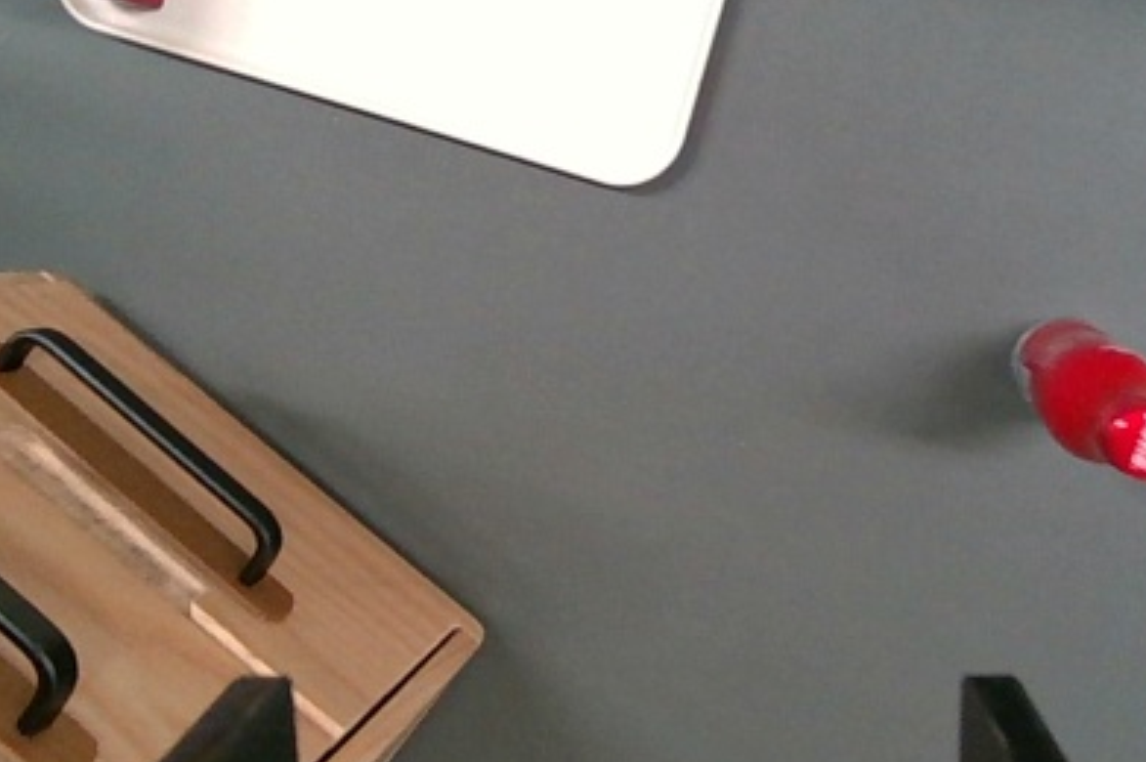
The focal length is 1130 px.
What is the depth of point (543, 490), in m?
0.648
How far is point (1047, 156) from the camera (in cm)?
58.9
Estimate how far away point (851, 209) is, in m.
0.606
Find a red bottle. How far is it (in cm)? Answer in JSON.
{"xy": [1106, 405], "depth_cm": 43.5}
